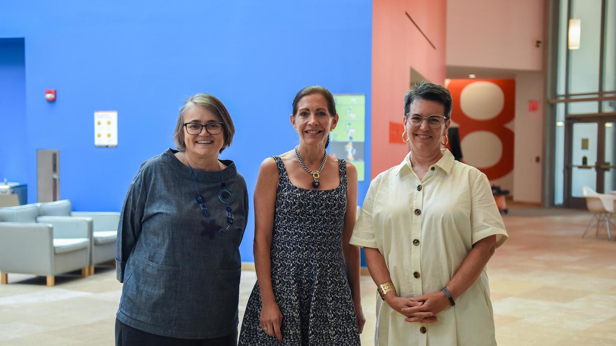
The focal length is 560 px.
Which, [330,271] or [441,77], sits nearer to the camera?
[330,271]

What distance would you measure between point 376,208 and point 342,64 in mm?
5322

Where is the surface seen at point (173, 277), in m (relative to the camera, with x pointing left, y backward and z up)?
(0.58, -2.40, -0.45)

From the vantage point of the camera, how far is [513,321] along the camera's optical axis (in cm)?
563

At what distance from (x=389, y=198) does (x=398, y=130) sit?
255 inches

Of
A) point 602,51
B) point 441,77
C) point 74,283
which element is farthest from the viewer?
point 602,51

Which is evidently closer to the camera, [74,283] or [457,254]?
[457,254]

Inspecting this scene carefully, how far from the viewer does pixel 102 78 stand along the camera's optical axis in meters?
8.26

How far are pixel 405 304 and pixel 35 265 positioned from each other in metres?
6.33

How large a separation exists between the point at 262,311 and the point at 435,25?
1111 centimetres

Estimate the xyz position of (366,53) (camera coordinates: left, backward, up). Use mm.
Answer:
(-784, -7488, 1606)

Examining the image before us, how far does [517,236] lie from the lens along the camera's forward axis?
11.4m

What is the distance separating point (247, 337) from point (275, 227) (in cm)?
52

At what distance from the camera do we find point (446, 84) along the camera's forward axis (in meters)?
19.7

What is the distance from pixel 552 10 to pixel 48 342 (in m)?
17.1

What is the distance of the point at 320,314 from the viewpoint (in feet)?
8.11

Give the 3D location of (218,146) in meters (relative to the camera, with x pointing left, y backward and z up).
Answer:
(0.40, -2.51, 0.12)

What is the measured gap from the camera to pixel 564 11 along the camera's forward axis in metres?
17.3

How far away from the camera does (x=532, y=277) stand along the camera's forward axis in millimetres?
7750

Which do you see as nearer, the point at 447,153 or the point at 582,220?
the point at 447,153

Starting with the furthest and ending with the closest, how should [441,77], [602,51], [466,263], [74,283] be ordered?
[602,51] > [441,77] > [74,283] > [466,263]

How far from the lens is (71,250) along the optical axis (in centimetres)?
743

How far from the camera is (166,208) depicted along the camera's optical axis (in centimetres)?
242
